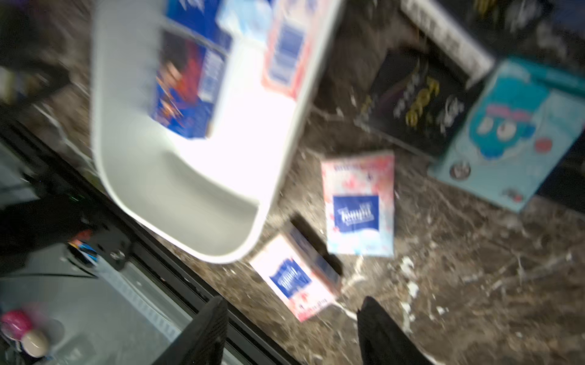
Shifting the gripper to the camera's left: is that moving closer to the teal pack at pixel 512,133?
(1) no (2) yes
1
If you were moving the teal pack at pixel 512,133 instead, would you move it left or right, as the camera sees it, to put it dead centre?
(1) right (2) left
2
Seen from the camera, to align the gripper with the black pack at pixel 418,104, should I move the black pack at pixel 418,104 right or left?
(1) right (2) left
2
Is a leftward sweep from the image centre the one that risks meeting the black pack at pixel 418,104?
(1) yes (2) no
2
